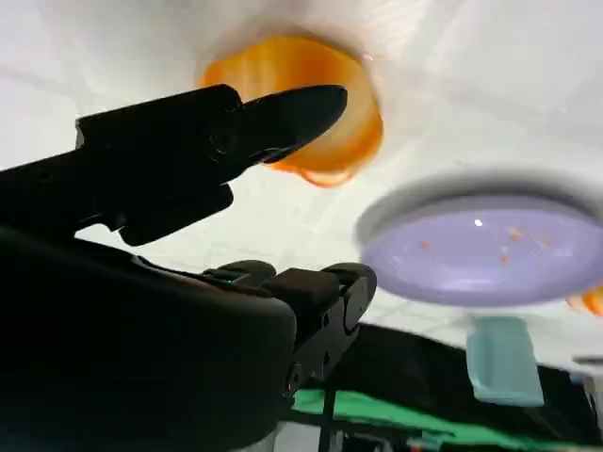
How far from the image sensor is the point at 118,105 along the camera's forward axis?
23.0 centimetres

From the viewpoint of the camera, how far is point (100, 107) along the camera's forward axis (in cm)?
23.2

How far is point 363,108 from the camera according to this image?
0.191 meters

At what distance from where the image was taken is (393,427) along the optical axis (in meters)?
1.007

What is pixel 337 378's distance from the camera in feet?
2.866

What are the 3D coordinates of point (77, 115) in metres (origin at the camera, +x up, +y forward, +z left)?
(0.075, 0.240, 0.147)

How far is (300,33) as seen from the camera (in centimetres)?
17.6

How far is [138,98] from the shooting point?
22.4 centimetres

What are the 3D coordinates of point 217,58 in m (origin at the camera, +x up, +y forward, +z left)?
(0.090, 0.193, 0.045)

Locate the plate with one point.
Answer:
(480, 252)

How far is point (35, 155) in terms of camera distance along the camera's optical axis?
283 mm
